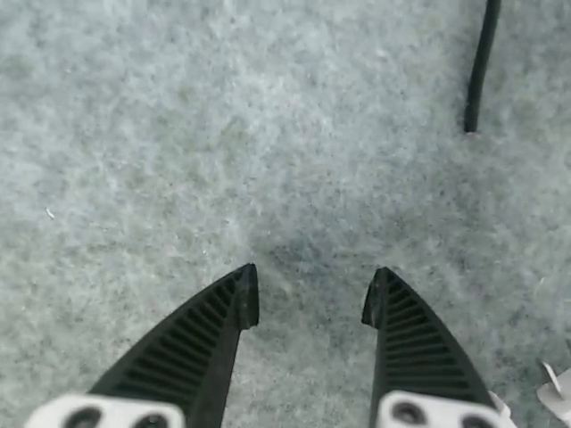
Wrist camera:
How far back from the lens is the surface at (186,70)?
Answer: I'd say 12.3 centimeters.
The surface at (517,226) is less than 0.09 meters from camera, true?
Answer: No.
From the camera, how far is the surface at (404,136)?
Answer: Maybe 13.3 centimeters.
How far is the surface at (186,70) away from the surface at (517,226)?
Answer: I'd say 12.2 centimeters.
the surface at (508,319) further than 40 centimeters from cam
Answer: No.
